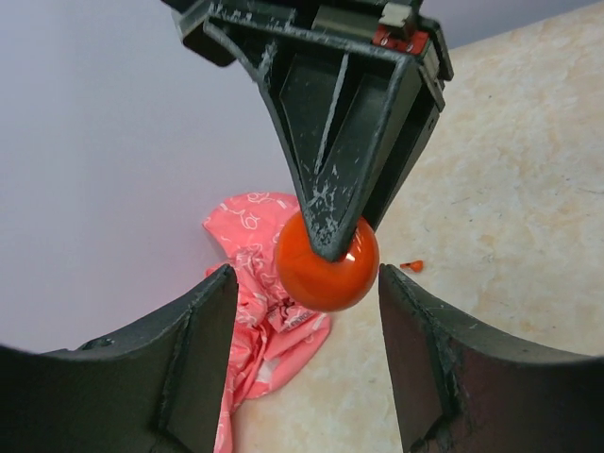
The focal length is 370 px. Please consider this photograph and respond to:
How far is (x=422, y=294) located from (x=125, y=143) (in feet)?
1.94

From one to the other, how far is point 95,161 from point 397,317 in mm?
579

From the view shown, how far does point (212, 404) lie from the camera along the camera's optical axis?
0.366 ft

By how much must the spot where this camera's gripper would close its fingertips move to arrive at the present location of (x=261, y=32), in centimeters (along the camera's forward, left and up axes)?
(0.1, 1.9, 9.9)

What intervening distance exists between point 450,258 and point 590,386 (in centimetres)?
42.4

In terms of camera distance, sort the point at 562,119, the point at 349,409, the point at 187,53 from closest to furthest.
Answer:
the point at 349,409
the point at 562,119
the point at 187,53

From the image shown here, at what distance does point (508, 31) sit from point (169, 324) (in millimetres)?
766

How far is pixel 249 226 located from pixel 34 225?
12.14 inches

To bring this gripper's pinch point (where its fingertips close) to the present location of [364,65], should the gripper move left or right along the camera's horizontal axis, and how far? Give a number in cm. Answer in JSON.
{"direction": "right", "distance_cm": 2.0}

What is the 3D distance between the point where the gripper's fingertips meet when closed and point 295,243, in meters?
0.02

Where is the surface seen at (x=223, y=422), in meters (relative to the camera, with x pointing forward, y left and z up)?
(0.462, 0.106, -0.247)

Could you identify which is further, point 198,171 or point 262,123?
point 262,123

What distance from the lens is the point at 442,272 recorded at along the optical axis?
0.44 meters

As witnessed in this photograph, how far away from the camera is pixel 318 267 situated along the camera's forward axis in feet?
0.50

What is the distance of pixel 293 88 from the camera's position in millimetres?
155

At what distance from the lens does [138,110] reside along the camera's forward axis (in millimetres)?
588

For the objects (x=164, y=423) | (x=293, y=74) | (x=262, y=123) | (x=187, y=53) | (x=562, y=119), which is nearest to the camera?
(x=164, y=423)

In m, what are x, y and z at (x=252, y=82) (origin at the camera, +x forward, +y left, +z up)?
(0.706, 0.104, 0.277)

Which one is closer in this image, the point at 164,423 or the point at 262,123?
the point at 164,423

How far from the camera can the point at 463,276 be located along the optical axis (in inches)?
16.36

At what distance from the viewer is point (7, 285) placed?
50.7cm

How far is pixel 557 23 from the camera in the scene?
22.35 inches

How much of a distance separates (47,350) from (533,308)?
64.4 centimetres

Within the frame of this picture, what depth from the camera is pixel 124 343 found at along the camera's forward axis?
0.08m

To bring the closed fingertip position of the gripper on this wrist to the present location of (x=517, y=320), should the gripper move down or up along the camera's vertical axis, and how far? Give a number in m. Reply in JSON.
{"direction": "down", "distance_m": 0.071}

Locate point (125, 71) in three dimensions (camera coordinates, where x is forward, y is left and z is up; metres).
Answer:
(0.571, 0.283, 0.244)

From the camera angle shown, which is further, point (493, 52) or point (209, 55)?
point (493, 52)
